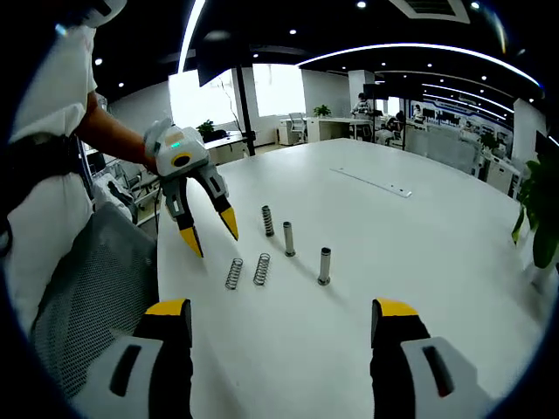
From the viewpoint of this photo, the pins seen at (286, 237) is 10.5 inches away.
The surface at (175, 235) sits 14.5 inches from the camera.
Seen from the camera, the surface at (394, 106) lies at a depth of 179.6 inches.
